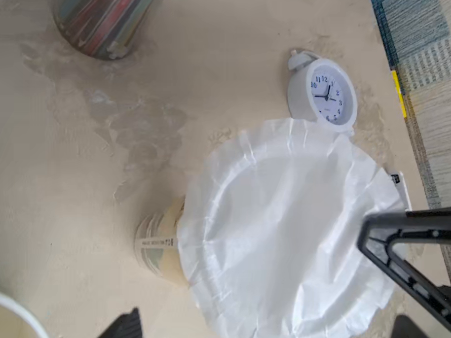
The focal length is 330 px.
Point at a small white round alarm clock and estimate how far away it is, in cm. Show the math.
Position in the image: (326, 95)
Opposite edges: (288, 80), (357, 102)
Apparent size = sqrt((357 - 288)**2 + (102 - 80)**2) = 72 px
Physical size ~ 11.3 cm
Depth = focal length * physical size / apparent size = 330 * 11.3 / 72 = 51.8 cm
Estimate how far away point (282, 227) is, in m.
0.17
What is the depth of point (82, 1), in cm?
27.5
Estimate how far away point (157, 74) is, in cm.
37.0
